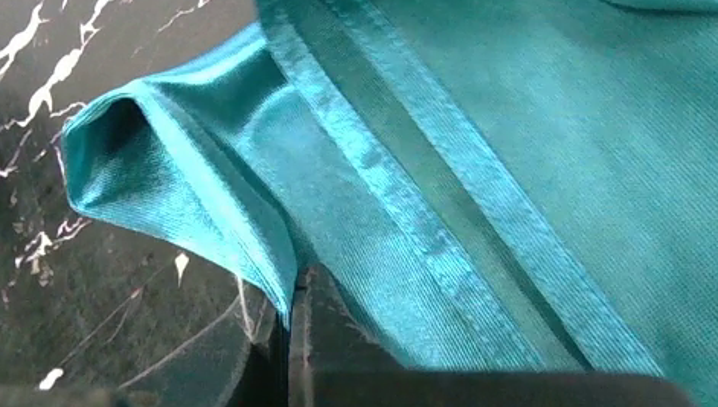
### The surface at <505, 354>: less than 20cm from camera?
yes

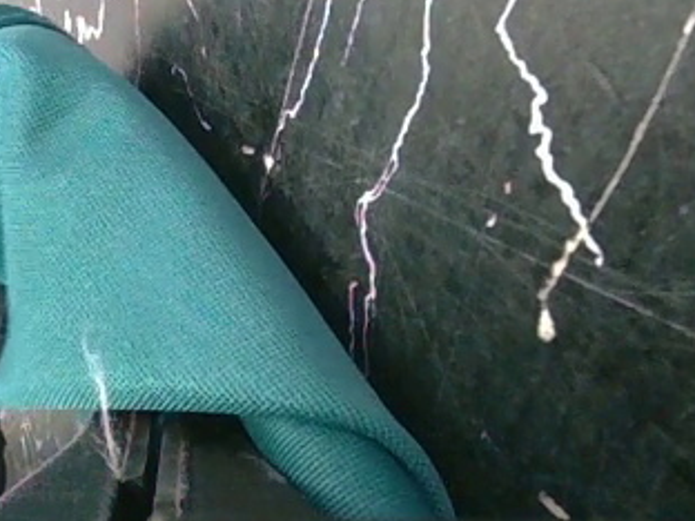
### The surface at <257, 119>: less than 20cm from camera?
yes

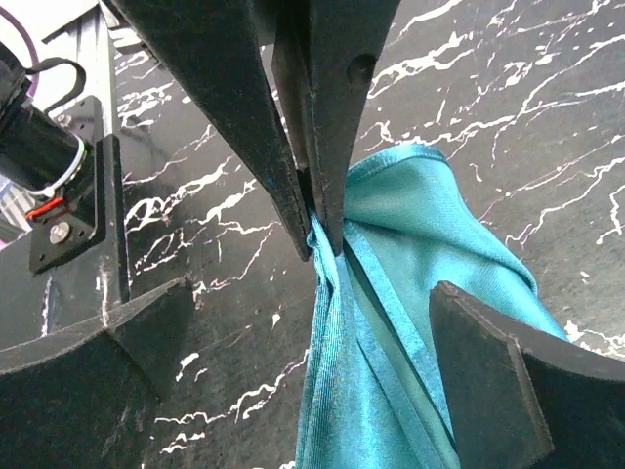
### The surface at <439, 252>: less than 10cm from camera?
no

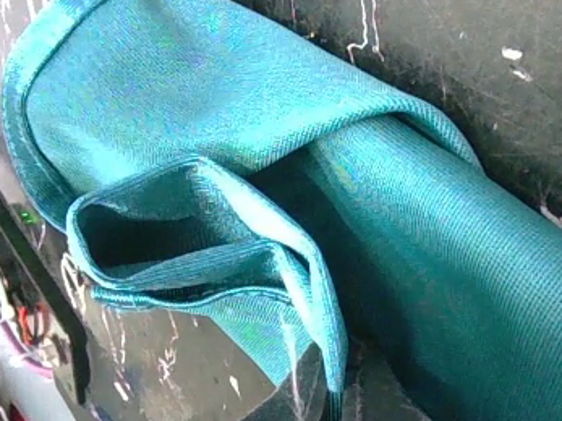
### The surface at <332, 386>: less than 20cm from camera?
yes

